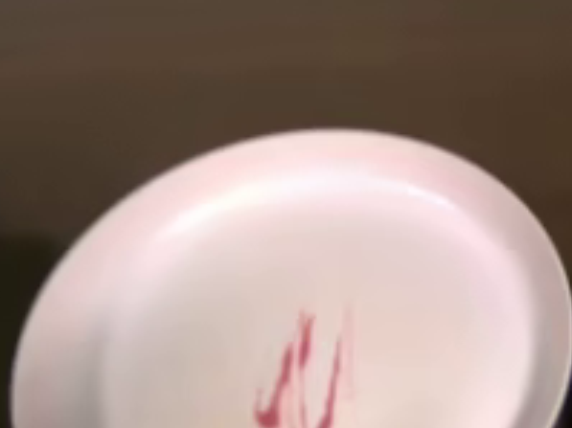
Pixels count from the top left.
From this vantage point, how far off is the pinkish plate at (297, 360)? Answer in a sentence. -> The distance between the lens and the pinkish plate at (297, 360) is 331 mm.
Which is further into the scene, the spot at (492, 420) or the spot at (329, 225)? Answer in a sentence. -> Ranking the spot at (492, 420) and the spot at (329, 225) by depth, the farther comes out as the spot at (329, 225).
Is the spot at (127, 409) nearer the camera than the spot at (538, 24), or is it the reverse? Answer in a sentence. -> Looking at the spot at (127, 409) and the spot at (538, 24), what sits nearer the lens is the spot at (127, 409).
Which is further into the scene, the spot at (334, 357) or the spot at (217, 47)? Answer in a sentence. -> Between the spot at (334, 357) and the spot at (217, 47), the greater distance from the camera belongs to the spot at (217, 47).
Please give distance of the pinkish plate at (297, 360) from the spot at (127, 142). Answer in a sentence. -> Measured point to point, the pinkish plate at (297, 360) and the spot at (127, 142) are 189 mm apart.
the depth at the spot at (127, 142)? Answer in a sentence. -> Looking through the camera, the spot at (127, 142) is about 479 mm away.
